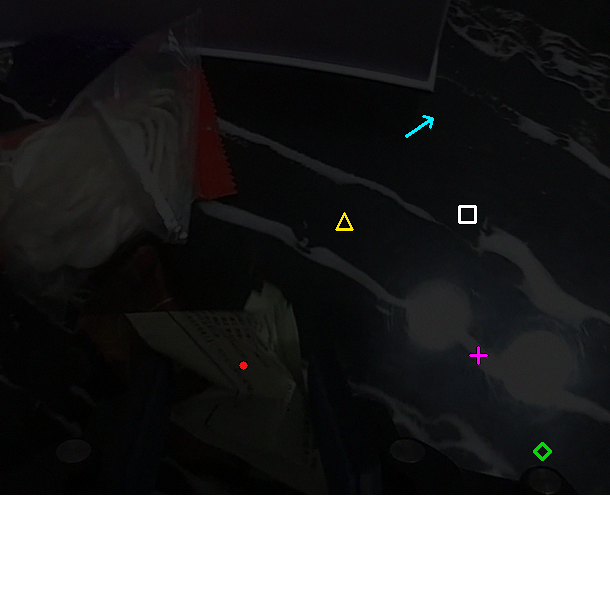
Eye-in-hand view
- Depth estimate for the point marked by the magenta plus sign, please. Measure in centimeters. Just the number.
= 14.8
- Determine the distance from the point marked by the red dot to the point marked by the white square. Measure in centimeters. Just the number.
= 9.3
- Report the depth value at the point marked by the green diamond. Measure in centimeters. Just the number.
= 13.9
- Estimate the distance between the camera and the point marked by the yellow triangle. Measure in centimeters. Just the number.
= 16.0
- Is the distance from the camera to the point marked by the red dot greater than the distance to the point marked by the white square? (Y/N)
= N
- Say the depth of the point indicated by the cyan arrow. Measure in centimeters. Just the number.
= 16.4
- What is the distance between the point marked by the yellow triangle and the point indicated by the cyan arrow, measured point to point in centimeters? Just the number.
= 5.1
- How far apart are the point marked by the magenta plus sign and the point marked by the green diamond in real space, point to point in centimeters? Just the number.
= 4.5
